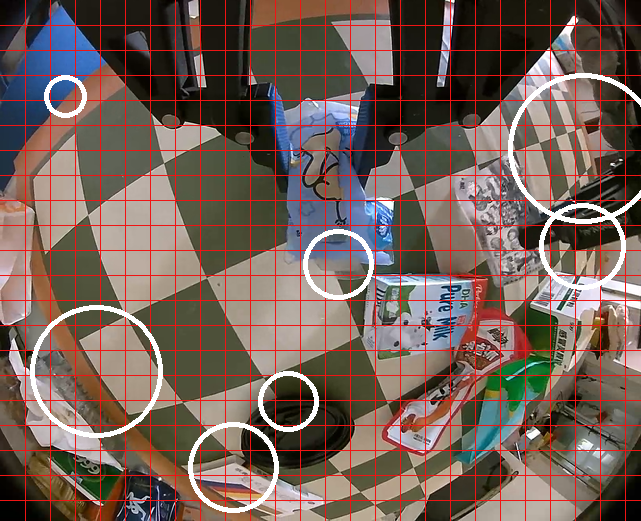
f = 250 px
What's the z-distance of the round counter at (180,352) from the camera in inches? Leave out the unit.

5

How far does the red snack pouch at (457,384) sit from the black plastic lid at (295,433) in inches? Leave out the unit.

6

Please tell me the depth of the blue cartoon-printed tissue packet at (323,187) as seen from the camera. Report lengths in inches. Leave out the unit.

4

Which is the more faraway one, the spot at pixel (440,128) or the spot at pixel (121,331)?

spot at pixel (440,128)

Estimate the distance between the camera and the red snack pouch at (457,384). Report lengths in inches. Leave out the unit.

7

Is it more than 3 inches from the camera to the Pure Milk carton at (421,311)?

yes

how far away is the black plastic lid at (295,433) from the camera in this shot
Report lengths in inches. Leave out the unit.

6

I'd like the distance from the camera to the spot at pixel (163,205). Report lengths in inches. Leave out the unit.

5

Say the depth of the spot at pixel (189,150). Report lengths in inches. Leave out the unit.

5

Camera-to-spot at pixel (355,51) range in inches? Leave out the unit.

5

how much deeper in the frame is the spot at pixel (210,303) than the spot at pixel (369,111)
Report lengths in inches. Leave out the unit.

3

